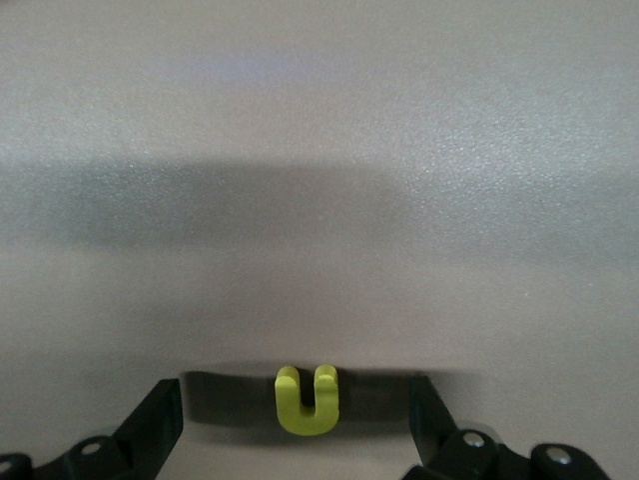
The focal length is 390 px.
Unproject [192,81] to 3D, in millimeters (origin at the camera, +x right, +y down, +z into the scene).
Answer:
(-45, -55, 132)

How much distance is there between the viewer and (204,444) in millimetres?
151

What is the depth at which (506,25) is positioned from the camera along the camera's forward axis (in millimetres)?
127

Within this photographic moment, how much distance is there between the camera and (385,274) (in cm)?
14.0

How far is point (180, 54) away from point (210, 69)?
11 mm

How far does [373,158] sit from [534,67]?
0.201 feet

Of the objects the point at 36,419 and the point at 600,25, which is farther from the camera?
the point at 36,419

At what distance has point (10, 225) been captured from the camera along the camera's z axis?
5.58 inches

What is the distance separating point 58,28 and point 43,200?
0.060 m

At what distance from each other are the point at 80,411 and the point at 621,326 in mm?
208

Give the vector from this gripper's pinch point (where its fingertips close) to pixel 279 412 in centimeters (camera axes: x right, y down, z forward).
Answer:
(-0.5, 0.2, -2.5)

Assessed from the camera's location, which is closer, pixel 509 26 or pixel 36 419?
pixel 509 26

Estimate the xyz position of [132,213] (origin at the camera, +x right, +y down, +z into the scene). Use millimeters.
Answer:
(-69, -10, 140)

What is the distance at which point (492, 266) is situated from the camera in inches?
5.45

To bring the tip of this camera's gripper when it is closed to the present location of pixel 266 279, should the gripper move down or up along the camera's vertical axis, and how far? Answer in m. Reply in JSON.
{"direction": "up", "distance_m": 0.046}

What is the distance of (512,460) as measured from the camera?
0.102 m

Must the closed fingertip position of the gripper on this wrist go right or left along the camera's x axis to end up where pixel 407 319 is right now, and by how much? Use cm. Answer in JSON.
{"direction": "right", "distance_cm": 4.2}

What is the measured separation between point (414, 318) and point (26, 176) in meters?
0.151

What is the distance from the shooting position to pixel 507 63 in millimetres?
128

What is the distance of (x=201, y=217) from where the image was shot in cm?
13.9

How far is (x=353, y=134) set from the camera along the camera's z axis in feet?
0.437

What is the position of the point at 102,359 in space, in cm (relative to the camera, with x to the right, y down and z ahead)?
(-8.5, 4.5, 14.8)

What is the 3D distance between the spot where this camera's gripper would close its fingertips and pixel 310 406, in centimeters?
1.9

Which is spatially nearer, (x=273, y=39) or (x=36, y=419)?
(x=273, y=39)

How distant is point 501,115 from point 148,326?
0.486 ft
